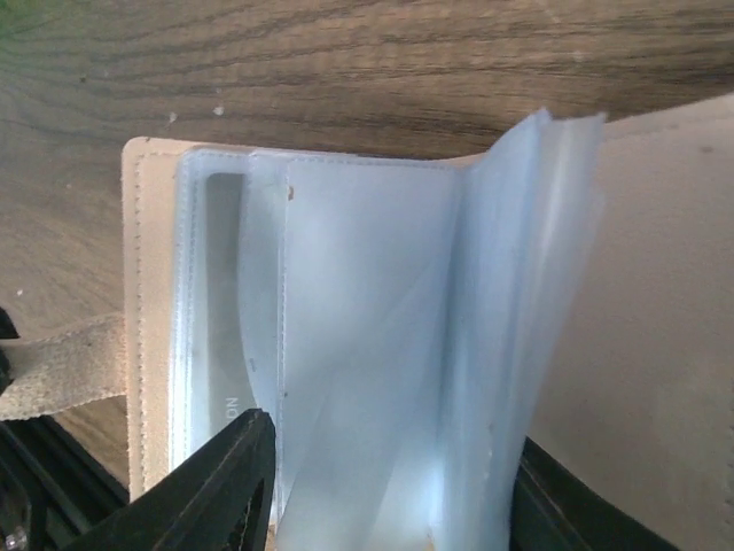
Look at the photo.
**Verify: pixel (x=621, y=150) has smaller depth from the camera than pixel (x=551, y=487). Yes or no?**
No

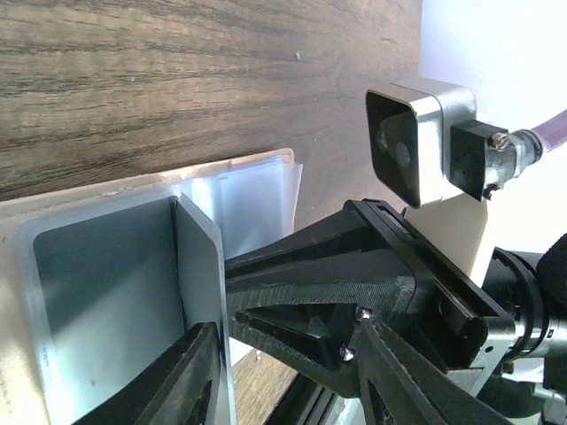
**Verify: pixel (x=182, y=292) has smaller depth from the camera than pixel (x=309, y=322). Yes or no?**
Yes

